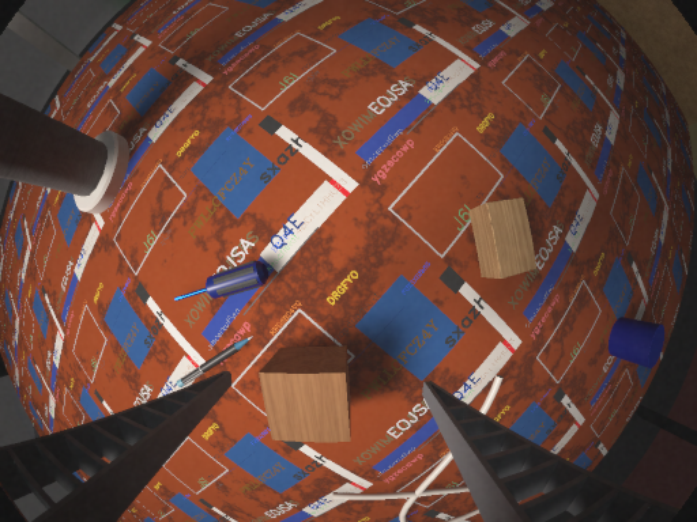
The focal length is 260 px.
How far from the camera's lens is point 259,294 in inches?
6.93

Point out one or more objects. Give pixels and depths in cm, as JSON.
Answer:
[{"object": "cube", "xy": [308, 394], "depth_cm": 12.7}, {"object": "block", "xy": [503, 238], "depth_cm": 14.7}, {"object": "cylinder", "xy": [625, 336], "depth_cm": 14.8}, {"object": "screwdriver", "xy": [233, 280], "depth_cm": 15.9}, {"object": "pen", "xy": [213, 362], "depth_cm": 16.9}]

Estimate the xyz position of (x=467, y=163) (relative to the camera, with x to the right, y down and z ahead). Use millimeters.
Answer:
(92, -76, 176)

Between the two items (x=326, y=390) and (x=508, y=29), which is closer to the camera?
(x=326, y=390)

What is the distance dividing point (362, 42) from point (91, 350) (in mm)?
432

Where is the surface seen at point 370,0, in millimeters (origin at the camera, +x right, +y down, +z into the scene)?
(25, -288, 180)

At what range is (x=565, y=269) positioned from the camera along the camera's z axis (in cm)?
17.4

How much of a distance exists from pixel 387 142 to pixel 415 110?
4.0cm

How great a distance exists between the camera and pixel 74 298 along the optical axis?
17.8cm

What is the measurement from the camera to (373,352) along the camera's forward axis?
175 mm

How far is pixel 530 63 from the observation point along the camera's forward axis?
0.582 feet

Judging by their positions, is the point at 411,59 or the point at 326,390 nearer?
the point at 326,390

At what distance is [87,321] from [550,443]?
533 mm

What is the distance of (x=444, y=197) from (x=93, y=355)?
0.394 meters

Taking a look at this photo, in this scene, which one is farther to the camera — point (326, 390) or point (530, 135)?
point (530, 135)

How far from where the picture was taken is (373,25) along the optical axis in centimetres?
17.9

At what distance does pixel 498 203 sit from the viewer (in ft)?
0.483

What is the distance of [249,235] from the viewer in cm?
17.7
